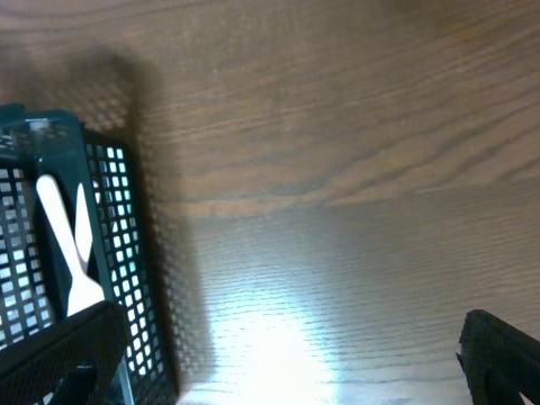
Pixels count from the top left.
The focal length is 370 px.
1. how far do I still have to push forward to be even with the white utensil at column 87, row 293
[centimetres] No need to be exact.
20 centimetres or so.
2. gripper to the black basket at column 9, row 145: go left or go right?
Looks like left.
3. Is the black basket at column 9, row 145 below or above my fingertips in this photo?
In the photo, the black basket at column 9, row 145 is above the fingertips.
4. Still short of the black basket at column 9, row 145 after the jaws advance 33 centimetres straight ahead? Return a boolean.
false
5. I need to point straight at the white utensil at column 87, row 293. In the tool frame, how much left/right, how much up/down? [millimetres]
Shift 190 millimetres left and 147 millimetres down.
